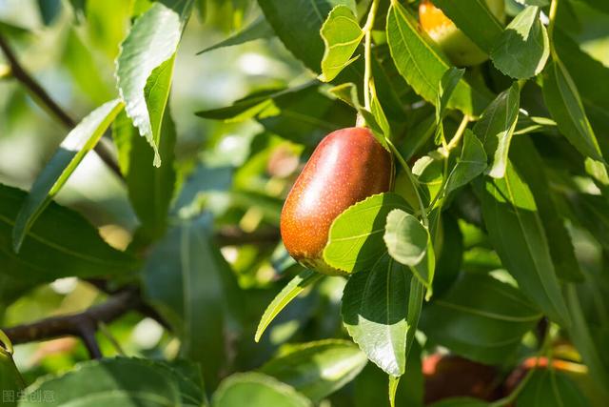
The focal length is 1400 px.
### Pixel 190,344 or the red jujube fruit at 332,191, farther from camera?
pixel 190,344

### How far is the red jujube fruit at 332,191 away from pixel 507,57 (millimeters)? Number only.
55

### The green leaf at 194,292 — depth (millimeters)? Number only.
439

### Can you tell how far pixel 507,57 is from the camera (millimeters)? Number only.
340

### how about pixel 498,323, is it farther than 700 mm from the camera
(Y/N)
N

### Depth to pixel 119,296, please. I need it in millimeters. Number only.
454

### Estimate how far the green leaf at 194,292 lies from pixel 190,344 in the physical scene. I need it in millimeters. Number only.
20

